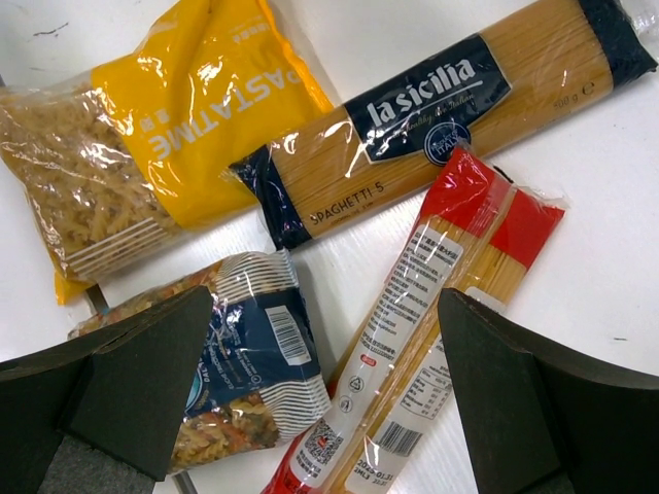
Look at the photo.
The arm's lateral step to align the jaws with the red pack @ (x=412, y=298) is 54 mm to the right.
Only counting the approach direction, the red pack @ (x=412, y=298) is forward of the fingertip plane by 64 mm.
